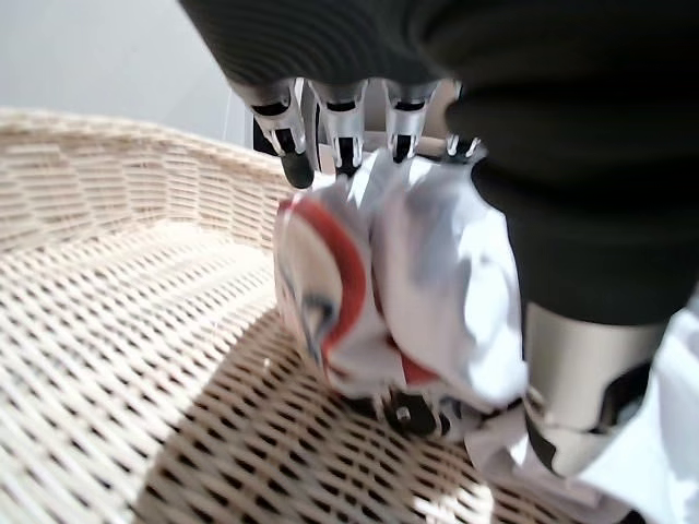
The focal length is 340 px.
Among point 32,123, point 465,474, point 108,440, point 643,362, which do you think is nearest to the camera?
point 643,362

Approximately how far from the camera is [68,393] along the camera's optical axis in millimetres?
106

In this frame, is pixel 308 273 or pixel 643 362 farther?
pixel 308 273

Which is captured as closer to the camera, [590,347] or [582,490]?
[590,347]

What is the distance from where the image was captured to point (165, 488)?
9.1 centimetres

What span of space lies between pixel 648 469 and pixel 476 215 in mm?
95

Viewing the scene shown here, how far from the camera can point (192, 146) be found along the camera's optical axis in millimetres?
249

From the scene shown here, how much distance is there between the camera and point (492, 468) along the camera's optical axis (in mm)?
123

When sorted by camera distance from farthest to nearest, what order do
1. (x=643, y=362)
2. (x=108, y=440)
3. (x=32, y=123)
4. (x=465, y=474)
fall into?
(x=32, y=123)
(x=465, y=474)
(x=108, y=440)
(x=643, y=362)

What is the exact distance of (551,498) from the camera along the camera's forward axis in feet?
0.395

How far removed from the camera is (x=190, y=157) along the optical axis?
0.251 metres

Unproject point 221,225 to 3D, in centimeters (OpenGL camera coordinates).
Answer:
(-10.9, 4.5, -27.3)

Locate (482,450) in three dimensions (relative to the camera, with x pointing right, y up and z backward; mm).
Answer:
(45, -61, -124)

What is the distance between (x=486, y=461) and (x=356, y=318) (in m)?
0.071

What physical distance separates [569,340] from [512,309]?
42 millimetres

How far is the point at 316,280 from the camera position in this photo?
0.114 meters

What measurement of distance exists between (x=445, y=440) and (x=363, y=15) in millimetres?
134

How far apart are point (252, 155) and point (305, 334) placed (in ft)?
0.616

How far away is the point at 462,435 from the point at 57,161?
23.5cm

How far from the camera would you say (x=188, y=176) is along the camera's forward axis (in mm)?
256

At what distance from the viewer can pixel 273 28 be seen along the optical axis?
6.7 cm

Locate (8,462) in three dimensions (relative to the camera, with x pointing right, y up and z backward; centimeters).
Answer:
(-8.6, -4.5, -8.3)

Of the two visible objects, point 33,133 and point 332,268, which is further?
point 33,133
